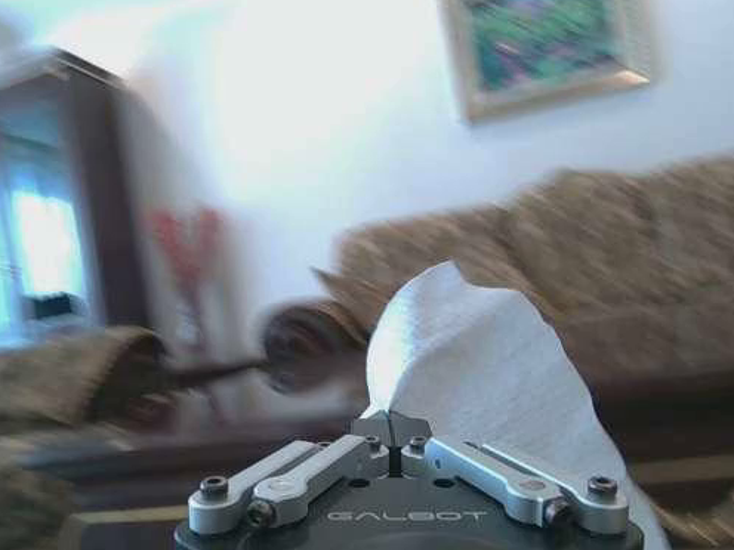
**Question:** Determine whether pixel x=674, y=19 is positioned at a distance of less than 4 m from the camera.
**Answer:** Yes

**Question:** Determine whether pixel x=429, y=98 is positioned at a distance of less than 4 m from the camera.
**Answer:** Yes

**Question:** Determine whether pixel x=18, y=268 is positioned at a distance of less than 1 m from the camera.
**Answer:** No

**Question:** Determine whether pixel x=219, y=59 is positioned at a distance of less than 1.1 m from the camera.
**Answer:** No

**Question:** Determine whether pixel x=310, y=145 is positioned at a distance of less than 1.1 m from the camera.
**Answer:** No

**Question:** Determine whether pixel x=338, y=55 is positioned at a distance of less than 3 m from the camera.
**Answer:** Yes

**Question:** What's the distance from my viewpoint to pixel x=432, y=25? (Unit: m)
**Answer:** 2.09 m

